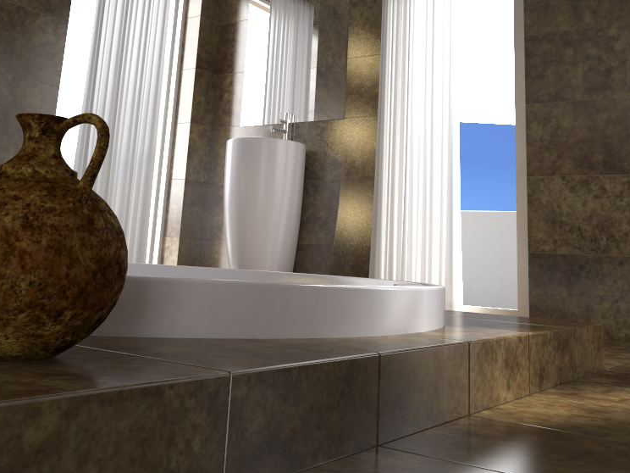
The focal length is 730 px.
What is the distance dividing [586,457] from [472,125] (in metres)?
17.8

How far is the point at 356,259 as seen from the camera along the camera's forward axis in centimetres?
409

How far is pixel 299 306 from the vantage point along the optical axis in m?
1.25

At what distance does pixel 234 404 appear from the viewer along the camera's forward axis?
85 centimetres

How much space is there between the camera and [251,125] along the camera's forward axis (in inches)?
179

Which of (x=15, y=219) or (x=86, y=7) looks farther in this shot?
(x=86, y=7)

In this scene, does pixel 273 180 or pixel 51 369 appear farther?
pixel 273 180

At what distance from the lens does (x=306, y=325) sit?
4.14 feet

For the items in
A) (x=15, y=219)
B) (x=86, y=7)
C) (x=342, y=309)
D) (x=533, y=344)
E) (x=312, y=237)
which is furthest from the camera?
(x=86, y=7)

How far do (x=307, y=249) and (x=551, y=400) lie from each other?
272 cm

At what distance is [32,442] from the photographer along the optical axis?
0.63 metres

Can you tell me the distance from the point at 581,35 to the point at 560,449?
277 cm

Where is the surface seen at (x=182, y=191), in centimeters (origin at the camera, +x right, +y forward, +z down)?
(-82, 456, -27)

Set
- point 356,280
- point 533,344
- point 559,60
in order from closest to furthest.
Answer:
point 533,344 → point 356,280 → point 559,60

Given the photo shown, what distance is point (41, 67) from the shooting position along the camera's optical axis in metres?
3.64

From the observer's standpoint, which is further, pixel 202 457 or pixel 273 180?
pixel 273 180

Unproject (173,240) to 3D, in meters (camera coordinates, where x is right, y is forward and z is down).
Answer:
(-0.87, 4.57, 0.02)

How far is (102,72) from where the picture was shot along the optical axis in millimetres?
3942

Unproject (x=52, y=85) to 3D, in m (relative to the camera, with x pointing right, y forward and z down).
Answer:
(-1.37, 3.70, -0.77)

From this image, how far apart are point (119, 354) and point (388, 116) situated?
3249 millimetres

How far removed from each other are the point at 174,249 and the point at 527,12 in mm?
2483

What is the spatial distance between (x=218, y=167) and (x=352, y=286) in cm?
345

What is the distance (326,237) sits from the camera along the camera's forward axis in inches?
165
